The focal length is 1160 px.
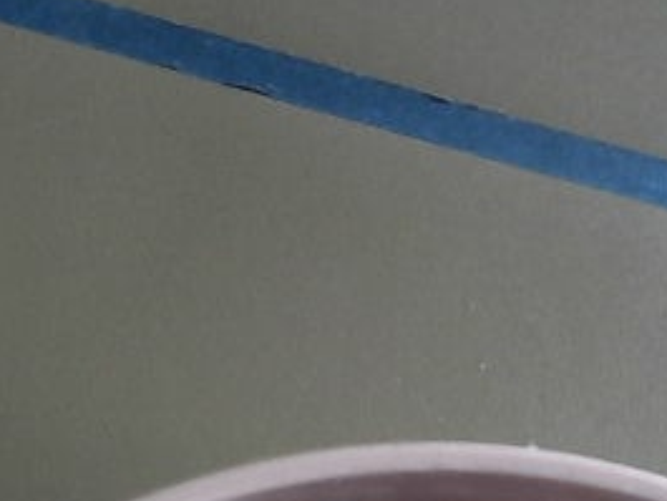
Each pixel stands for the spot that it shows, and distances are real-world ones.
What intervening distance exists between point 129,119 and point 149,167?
1.1cm

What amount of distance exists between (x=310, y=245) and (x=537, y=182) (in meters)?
0.050

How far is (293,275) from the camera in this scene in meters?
0.243

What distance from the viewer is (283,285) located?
243 millimetres

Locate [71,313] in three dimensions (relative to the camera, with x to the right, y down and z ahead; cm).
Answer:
(-5.4, 1.3, 24.0)

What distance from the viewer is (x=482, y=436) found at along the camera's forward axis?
0.791 feet

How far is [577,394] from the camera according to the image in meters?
0.244

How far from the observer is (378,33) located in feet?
0.824

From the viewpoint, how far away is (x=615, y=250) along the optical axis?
0.248m

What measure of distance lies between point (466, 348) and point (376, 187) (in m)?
0.039

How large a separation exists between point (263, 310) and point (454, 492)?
0.089 metres

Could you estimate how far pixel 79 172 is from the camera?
0.243 meters

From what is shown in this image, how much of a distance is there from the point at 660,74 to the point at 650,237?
0.116 ft

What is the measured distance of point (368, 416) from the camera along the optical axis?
0.788 feet

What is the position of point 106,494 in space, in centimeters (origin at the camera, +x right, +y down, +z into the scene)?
(-4.6, 5.0, 23.5)

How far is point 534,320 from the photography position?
24.5 cm

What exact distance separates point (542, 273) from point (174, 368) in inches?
3.14

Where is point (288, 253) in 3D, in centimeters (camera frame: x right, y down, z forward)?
(-0.9, 0.1, 24.4)
